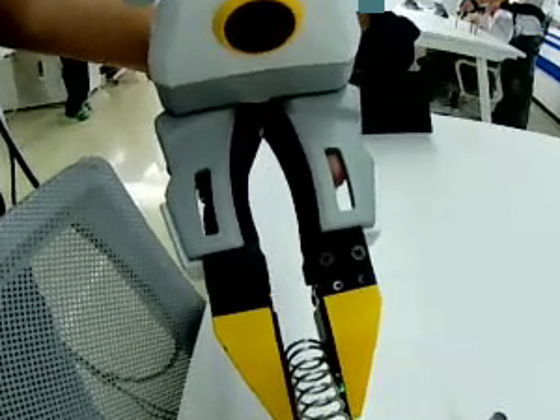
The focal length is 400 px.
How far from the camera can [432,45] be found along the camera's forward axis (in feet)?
6.28

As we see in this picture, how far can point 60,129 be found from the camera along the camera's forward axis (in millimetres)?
2813

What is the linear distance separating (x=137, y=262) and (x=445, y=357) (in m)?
0.27

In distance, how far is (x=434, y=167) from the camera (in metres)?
0.57

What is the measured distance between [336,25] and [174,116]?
0.242 feet

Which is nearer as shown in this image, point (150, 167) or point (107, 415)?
point (107, 415)

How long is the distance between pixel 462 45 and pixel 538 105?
242.1cm

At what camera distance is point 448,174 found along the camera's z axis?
54.7 cm

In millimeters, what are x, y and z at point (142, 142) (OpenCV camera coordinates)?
(-913, -454, 2484)

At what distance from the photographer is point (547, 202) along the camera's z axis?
1.625 ft

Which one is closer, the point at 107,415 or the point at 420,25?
the point at 107,415

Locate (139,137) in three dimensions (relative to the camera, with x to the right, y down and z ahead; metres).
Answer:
(-0.977, -0.511, 2.573)

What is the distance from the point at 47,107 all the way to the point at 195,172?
407.7 cm

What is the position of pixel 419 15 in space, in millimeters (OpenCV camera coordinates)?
(1006, -1527, 2642)

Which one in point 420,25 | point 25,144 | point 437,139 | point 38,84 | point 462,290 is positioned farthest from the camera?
point 38,84

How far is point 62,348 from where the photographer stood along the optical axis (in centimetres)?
23.5

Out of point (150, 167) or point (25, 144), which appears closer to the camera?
point (150, 167)

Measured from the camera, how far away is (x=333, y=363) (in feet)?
0.43

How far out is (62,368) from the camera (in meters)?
0.23

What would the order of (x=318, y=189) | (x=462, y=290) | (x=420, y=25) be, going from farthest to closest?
(x=420, y=25) → (x=462, y=290) → (x=318, y=189)

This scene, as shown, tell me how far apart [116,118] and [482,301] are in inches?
120.85

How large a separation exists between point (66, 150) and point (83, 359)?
2.68 meters

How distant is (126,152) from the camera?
2394 mm
